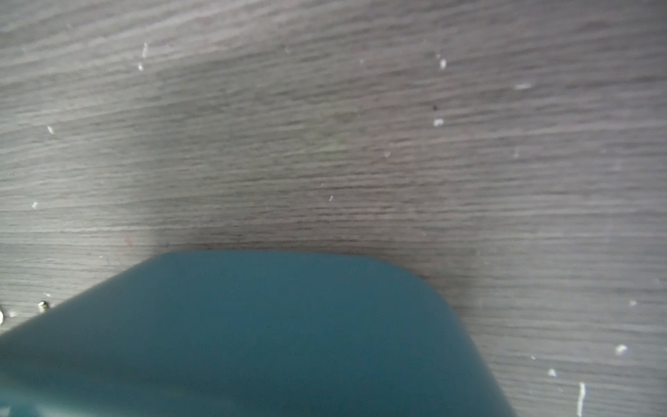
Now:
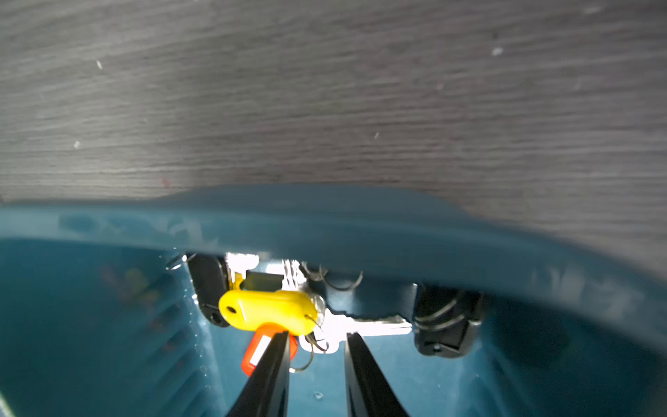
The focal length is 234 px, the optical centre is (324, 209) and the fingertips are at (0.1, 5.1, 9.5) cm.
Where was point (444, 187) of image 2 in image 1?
[400, 246]
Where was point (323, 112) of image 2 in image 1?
[277, 176]
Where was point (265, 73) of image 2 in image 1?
[217, 139]
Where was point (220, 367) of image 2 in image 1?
out of view
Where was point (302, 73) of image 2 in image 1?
[252, 140]
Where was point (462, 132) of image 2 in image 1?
[413, 196]
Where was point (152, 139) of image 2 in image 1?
[111, 200]
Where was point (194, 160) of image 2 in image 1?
[154, 220]
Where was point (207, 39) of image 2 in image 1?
[156, 108]
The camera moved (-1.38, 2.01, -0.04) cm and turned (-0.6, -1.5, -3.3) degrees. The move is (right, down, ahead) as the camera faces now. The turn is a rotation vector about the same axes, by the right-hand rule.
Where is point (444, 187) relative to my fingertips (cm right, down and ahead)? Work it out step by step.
Same point in image 1: (400, 246)
Lens distortion: small
Corrected for the turn = (400, 246) rotated by (0.6, 1.5, 3.3) degrees = (404, 248)
Disparity in y = 248 - 187 = 61 px
Pixels from centre = 248 - 209 = 39 px
Depth = (focal length × move down - pixels from centre × move ahead) / disparity = (234 × 2.01 - 39 × (-0.04)) / 61 = (470.34 - (-1.56)) / 61 = 471.9 / 61 = 7.7 cm
Right of the camera = (x - centre x) × depth / focal length = (444 - 324) × 7.7 / 234 = 3.9 cm
Down from the camera = (y - centre y) × depth / focal length = (187 - 209) × 7.7 / 234 = -0.7 cm
Offset = (right, down, depth) - fingertips = (3.9, -0.7, 7.7) - (0.1, 5.1, 9.5) = (3.8, -5.8, -1.8) cm
Between the fingers? no
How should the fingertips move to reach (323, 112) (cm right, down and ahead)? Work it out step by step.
Same point in image 1: (277, 176)
Lens distortion: small
Corrected for the turn = (277, 176) rotated by (0.6, 1.5, 3.3) degrees = (285, 171)
Disparity in y = 171 - 112 = 59 px
Pixels from centre = 171 - 209 = -38 px
Depth = (focal length × move down - pixels from centre × move ahead) / disparity = (234 × 2.01 - (-38) × (-0.04)) / 59 = (470.34 - 1.52) / 59 = 468.82 / 59 = 7.9 cm
Right of the camera ≈ 0.0 cm
Down from the camera ≈ -3.1 cm
Offset = (right, down, depth) - fingertips = (0.0, -3.1, 7.9) - (0.1, 5.1, 9.5) = (-0.1, -8.2, -1.6) cm
Between the fingers? no
